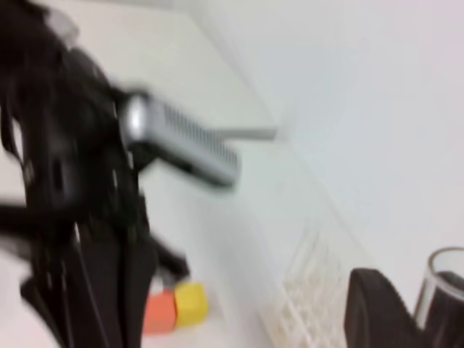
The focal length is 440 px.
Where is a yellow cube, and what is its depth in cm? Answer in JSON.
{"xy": [189, 293], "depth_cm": 52.8}
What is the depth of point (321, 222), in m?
0.761
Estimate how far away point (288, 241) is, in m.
0.704
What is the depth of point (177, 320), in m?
0.517
